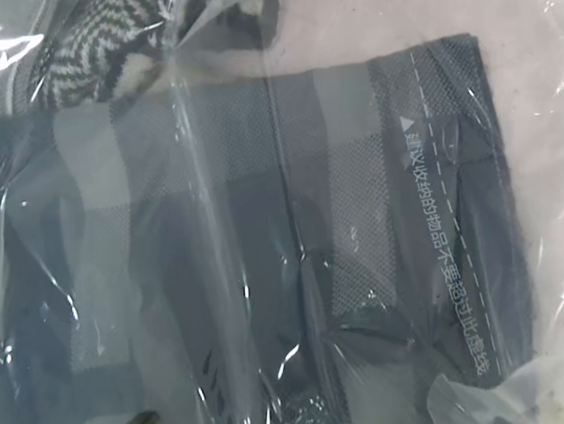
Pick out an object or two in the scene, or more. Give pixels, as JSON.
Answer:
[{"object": "blanket", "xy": [252, 256]}]

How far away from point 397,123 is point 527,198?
0.071 meters

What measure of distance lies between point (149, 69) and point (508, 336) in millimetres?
228

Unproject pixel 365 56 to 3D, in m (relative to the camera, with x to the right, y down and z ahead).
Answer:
(0.047, -0.083, 0.285)

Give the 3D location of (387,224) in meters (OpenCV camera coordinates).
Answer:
(0.050, 0.005, 0.242)

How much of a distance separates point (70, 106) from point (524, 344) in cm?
26.9

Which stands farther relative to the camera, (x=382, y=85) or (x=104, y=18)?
(x=104, y=18)

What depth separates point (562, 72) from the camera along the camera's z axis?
22.2 centimetres

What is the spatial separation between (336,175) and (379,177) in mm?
22

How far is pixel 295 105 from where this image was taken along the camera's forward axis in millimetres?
272

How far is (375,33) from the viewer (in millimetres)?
284

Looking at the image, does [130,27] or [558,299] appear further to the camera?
[130,27]

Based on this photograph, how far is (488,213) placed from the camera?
0.731 ft

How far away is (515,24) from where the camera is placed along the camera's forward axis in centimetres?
23.8

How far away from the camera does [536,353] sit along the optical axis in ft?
0.712

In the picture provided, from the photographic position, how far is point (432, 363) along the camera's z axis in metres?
0.230

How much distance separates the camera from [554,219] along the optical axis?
8.58 inches

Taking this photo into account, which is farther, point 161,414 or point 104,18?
point 104,18
